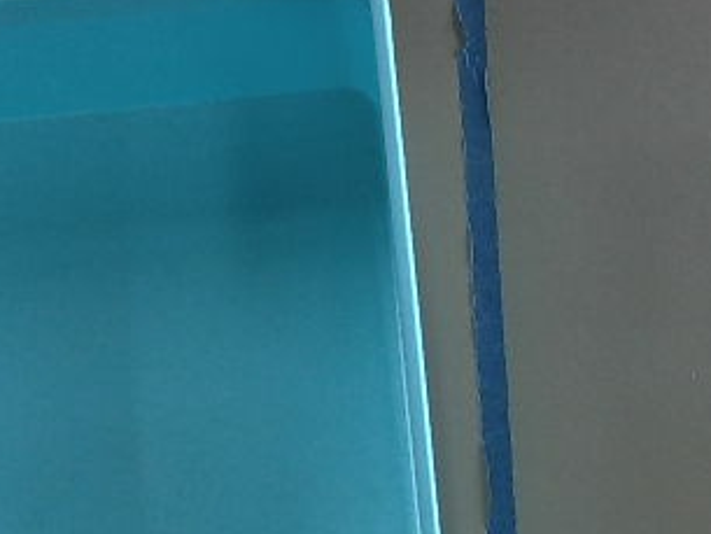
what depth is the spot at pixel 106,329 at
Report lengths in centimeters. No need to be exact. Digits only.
37

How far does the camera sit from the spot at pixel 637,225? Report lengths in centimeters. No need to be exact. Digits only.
36

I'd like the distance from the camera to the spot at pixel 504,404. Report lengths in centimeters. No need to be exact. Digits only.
36

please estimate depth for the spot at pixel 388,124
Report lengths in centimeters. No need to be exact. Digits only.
26

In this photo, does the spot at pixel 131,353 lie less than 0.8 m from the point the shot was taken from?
yes

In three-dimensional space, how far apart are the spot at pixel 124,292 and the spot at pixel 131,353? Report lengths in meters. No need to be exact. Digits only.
0.02

